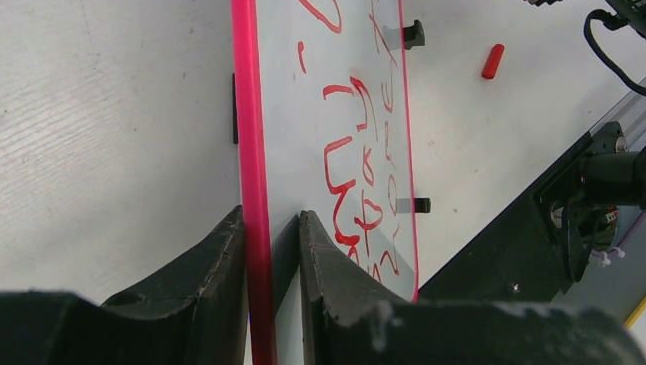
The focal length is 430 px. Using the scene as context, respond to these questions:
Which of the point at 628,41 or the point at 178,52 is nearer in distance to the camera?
the point at 178,52

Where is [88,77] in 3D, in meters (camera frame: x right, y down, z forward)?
(-0.152, -0.068, 0.266)

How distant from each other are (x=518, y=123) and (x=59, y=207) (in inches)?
17.85

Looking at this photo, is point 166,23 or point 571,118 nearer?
point 166,23

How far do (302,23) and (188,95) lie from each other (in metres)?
0.172

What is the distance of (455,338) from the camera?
0.033 m

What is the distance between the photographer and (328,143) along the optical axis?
0.178 meters

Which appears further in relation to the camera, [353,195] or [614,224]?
[614,224]

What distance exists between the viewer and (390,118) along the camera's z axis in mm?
309

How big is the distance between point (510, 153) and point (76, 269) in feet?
1.412

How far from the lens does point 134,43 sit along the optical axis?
0.281 metres

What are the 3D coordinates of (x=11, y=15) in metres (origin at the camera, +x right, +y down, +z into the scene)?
(-0.190, -0.102, 0.244)

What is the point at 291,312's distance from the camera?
0.435ft

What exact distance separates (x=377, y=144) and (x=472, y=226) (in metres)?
0.233

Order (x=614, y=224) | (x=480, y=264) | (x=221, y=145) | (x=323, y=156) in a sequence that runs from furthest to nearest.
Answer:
(x=614, y=224) → (x=480, y=264) → (x=221, y=145) → (x=323, y=156)

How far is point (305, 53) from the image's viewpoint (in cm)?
15.6

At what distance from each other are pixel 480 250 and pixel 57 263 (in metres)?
0.380

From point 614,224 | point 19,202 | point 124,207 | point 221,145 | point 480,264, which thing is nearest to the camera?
point 19,202

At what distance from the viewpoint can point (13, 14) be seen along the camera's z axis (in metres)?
0.244

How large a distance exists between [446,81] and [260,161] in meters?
0.358

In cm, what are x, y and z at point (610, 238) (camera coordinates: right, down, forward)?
(35.9, 7.0, 56.9)

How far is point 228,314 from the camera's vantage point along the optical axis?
82 millimetres

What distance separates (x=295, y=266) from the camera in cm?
13.8
